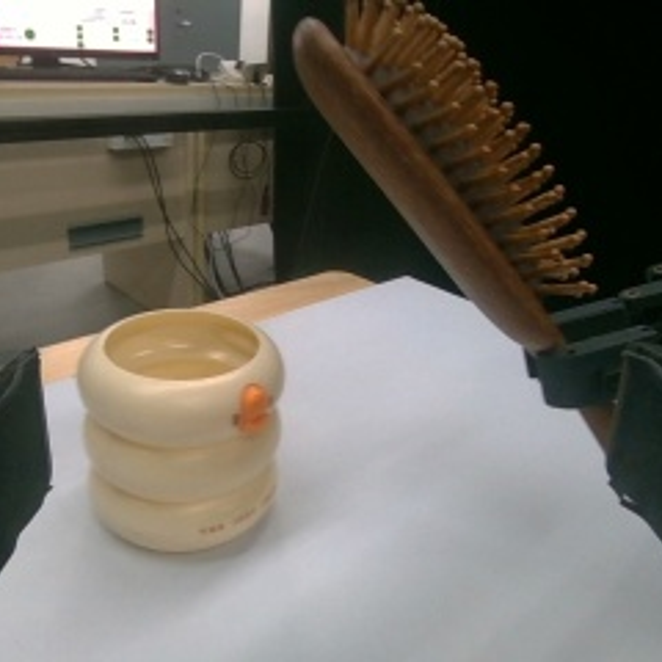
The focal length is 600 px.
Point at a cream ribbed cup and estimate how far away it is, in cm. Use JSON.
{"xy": [180, 428], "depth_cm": 26.6}
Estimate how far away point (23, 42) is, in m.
1.567
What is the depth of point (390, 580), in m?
0.297
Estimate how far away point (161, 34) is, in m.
1.750
